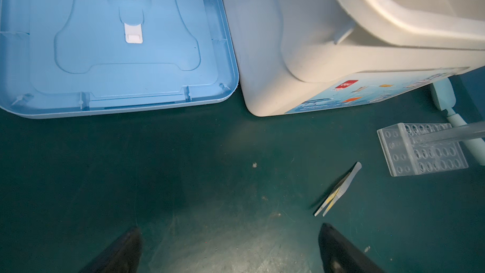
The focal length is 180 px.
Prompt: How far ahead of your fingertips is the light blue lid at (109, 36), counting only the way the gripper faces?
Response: 0.166 metres.

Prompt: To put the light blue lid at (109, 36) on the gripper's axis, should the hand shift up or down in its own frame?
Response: Up.

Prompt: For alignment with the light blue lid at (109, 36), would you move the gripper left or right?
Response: Left.

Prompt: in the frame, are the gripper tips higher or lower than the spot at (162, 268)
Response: Higher.

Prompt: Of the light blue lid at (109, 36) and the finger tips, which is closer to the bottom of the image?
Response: The finger tips.

